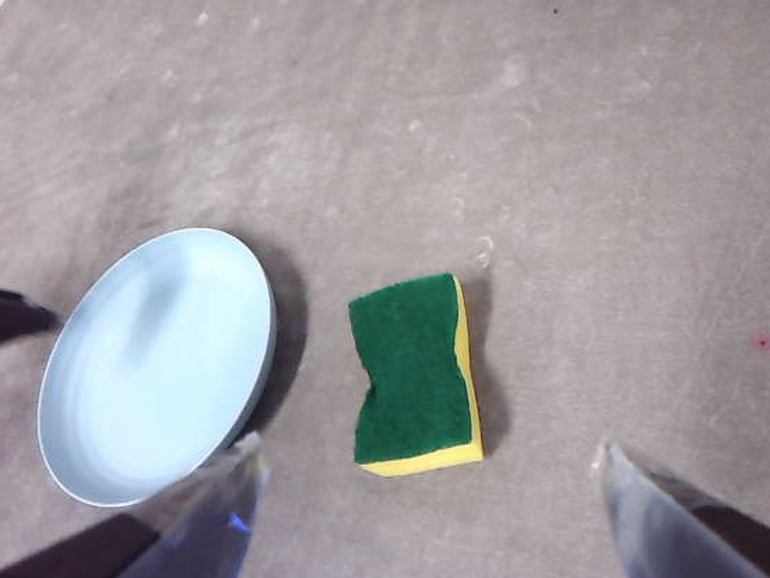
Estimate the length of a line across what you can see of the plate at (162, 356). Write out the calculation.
Physical size ≈ 20.1 cm
Edge pixels: (73, 496), (241, 243)
Size in pixels = √((241 - 73)² + (496 - 243)²) = 304 px
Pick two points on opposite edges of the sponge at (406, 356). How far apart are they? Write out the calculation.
Physical size ≈ 10.4 cm
Edge pixels: (397, 284), (421, 471)
Size in pixels = √((421 - 397)² + (471 - 284)²) = 189 px
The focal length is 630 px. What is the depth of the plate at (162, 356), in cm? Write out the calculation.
Depth = focal length × physical size / size in pixels = 630 × 20.1 / 304 = 41.7 cm
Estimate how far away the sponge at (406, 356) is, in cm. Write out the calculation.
Depth = focal length × physical size / size in pixels = 630 × 10.4 / 189 = 34.7 cm
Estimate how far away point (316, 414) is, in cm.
39.1
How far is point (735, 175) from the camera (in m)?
0.34
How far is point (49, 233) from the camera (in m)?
0.59
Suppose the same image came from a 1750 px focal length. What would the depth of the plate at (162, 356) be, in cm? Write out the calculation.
Depth = focal length × physical size / size in pixels = 1750 × 20.1 / 304 = 115.7 cm
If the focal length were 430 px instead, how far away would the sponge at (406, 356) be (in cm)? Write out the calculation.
Depth = focal length × physical size / size in pixels = 430 × 10.4 / 189 = 23.7 cm
